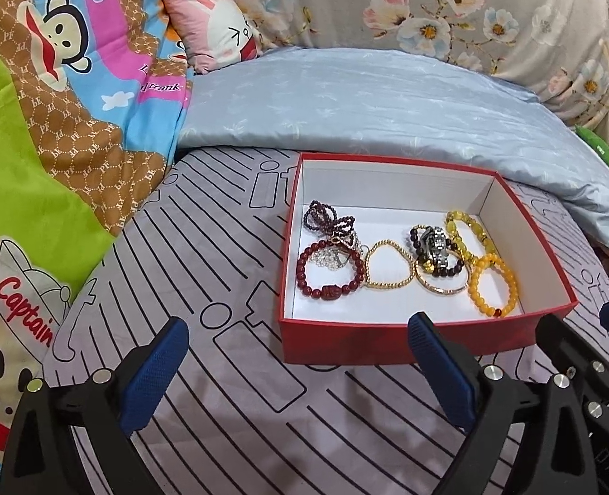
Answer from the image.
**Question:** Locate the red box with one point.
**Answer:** (386,343)

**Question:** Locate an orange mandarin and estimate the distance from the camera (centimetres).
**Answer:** I'd need a view that shows the orange mandarin, and this one doesn't.

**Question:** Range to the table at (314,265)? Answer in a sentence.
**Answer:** I don't see the table anywhere in the frame.

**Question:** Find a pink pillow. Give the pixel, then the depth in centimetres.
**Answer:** (214,28), 64 cm

